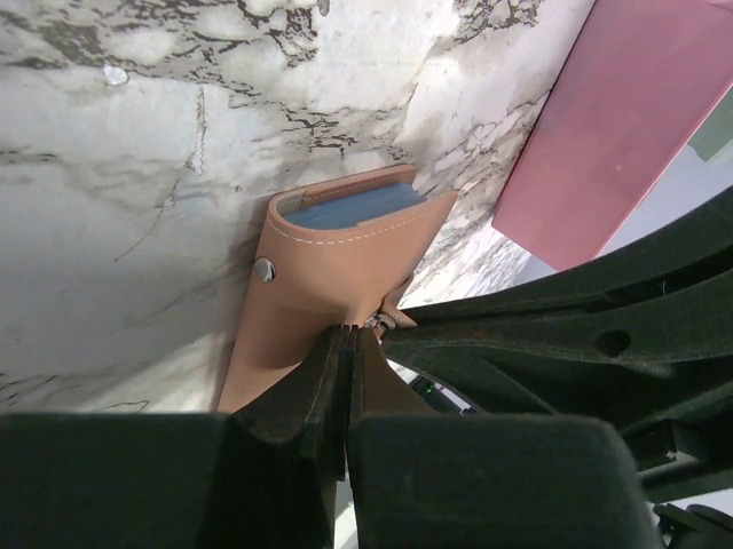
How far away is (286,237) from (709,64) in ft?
0.687

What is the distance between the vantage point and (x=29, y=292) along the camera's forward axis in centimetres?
7.8

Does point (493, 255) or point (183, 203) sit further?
point (493, 255)

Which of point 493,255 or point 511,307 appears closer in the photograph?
point 511,307

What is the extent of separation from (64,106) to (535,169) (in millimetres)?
264

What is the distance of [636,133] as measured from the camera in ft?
0.754

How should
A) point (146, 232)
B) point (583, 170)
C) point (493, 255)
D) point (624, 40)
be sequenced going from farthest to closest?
point (493, 255)
point (583, 170)
point (624, 40)
point (146, 232)

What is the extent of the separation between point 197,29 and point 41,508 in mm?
70

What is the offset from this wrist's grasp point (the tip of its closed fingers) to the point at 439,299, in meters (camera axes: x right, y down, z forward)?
(0.063, -0.003, 0.221)

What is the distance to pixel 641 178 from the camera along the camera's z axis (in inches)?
9.38

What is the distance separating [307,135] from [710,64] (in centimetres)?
19.7

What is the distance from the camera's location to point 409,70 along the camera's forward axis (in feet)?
0.418

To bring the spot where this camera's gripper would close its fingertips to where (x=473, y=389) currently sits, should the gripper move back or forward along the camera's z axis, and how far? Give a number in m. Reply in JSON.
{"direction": "forward", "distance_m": 0.022}

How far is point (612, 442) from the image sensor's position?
0.109ft

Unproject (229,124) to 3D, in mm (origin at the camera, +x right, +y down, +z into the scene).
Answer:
(-28, -31, 89)

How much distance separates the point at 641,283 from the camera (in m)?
0.130

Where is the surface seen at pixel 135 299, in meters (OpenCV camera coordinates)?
(-0.052, 0.004, 0.099)

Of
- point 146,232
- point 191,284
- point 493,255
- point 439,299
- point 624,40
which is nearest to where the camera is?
point 146,232

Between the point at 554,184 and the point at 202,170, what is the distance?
0.781ft

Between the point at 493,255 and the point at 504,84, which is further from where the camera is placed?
the point at 493,255

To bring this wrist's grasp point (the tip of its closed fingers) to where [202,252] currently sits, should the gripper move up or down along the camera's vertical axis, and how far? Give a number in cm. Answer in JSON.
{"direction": "up", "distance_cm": 2.5}

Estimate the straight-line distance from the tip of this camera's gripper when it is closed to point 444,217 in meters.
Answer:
0.053

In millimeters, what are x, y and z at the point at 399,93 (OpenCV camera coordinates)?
(8, -54, 130)

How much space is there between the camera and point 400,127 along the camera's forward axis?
14.3 cm

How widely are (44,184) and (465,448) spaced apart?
7.3cm

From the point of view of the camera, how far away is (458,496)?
1.20 inches

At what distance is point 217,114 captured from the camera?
0.085 metres
